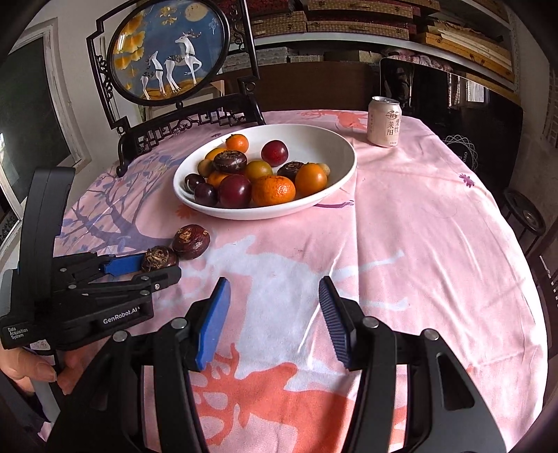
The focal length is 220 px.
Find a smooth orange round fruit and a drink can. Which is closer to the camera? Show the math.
Smooth orange round fruit: pixel (272, 189), depth ≈ 20.6 cm
Drink can: pixel (384, 110), depth ≈ 29.7 cm
Comparison: 20.6 < 29.7
Closer: smooth orange round fruit
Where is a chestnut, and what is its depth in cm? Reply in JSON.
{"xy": [192, 239], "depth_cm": 20.3}
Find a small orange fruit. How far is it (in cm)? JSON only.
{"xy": [237, 142], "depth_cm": 32.7}
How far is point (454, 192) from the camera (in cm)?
22.1
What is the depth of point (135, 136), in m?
0.434
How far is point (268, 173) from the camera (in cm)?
25.3
